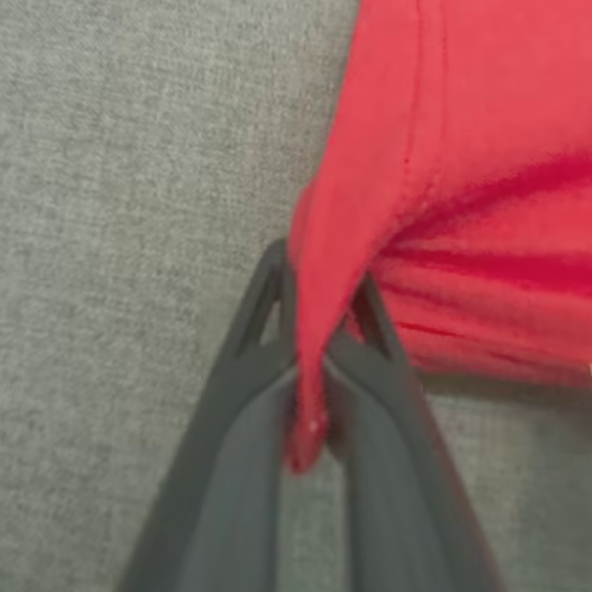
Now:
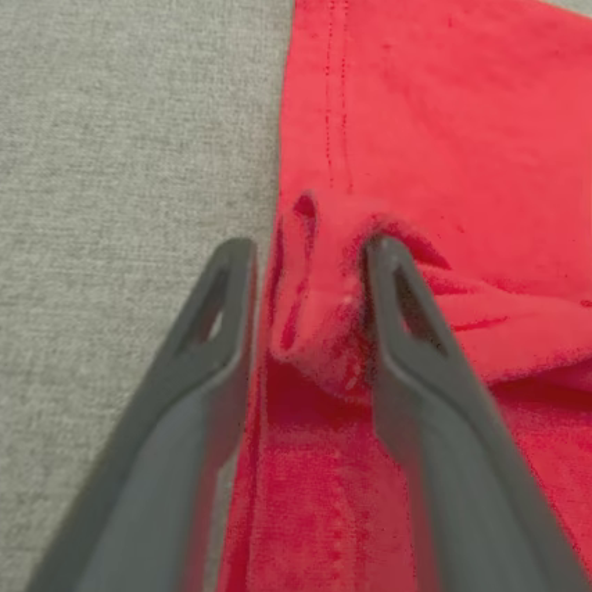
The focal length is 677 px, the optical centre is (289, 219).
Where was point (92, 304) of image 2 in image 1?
out of view
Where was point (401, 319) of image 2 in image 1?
on the gripper
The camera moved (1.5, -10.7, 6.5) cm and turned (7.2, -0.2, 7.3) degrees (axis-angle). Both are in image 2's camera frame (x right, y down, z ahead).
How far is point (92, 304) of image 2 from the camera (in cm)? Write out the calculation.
Same point in image 1: out of view, so can't triangulate
Depth ~ 14.0 cm
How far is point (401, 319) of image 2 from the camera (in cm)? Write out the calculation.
Same point in image 1: it moves with the camera, so can't triangulate
Depth ~ 8.7 cm
